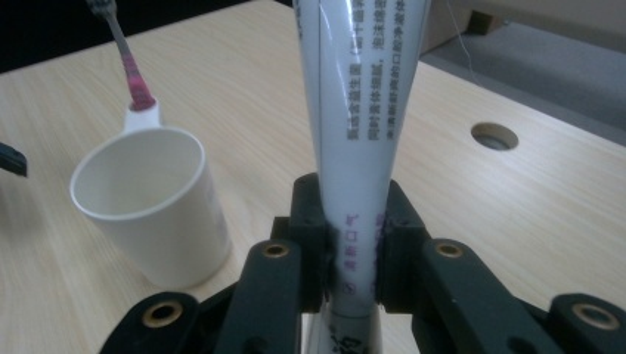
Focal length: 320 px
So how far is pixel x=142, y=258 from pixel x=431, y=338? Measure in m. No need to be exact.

0.19m.

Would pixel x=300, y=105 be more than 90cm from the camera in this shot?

Nope.

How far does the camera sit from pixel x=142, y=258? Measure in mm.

203mm.

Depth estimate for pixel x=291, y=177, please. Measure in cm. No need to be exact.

32cm.

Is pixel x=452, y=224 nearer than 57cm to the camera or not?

Yep.

